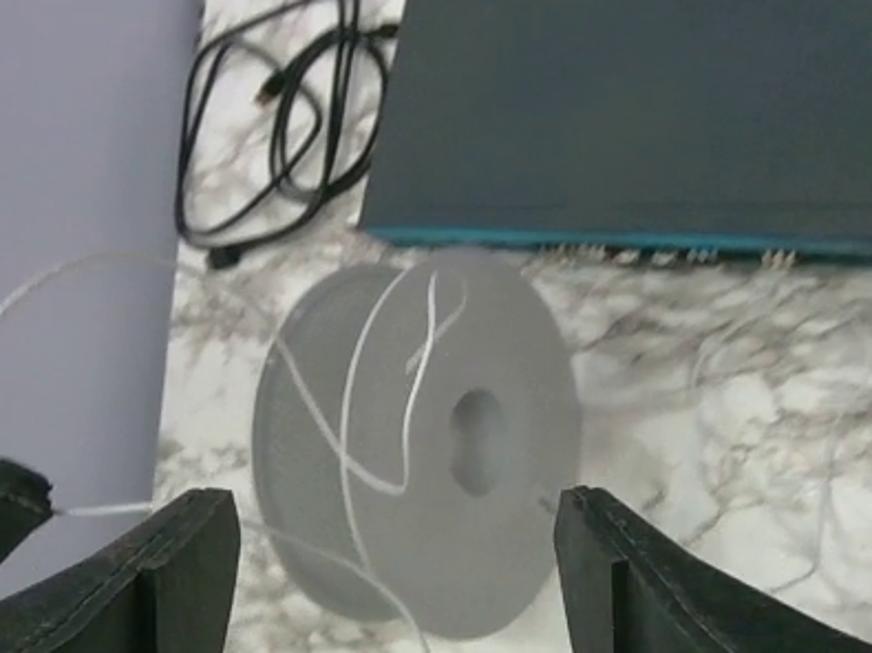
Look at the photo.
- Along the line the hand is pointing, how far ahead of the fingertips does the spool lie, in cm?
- approx. 13.9 cm
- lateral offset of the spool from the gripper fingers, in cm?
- right: 2.0 cm
